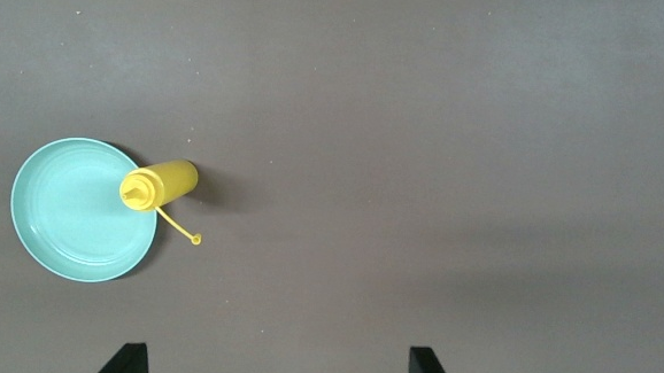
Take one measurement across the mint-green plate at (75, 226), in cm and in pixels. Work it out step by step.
True size ~ 19.8 cm
Opposite edges: (54, 143), (109, 279)
Size in the image = sqrt((109 - 54)**2 + (279 - 143)**2) = 147 px
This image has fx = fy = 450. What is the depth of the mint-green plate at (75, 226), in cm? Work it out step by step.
Distance from the camera = focal length * true size / size in the image = 450 * 19.8 / 147 = 60.6 cm
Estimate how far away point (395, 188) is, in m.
0.606
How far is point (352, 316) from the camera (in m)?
0.638
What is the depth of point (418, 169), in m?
0.601
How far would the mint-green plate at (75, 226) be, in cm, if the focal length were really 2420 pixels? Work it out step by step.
Distance from the camera = focal length * true size / size in the image = 2420 * 19.8 / 147 = 326.0 cm
